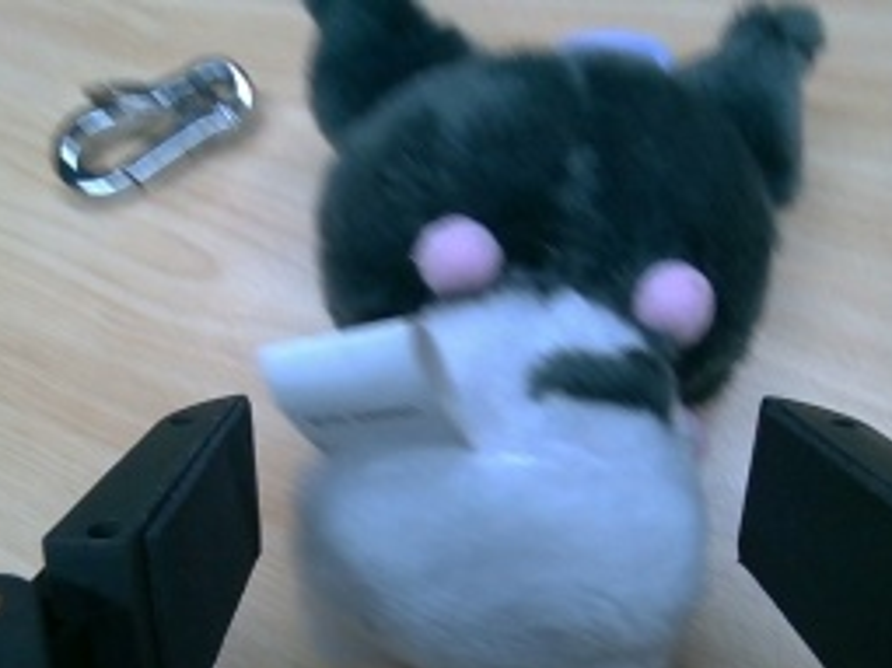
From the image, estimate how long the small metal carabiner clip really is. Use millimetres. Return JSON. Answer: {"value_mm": 47}
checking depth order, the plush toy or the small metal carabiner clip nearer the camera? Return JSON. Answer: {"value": "plush toy"}
